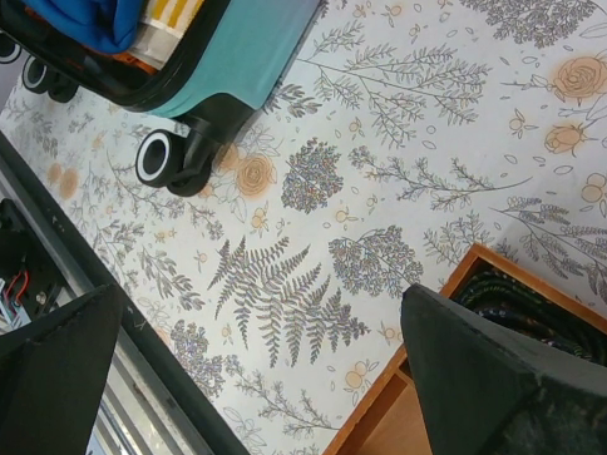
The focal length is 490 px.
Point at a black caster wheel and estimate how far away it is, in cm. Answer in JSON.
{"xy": [161, 153], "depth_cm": 44.9}
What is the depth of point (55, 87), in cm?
62.5
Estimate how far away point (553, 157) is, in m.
0.302
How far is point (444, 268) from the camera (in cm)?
33.0
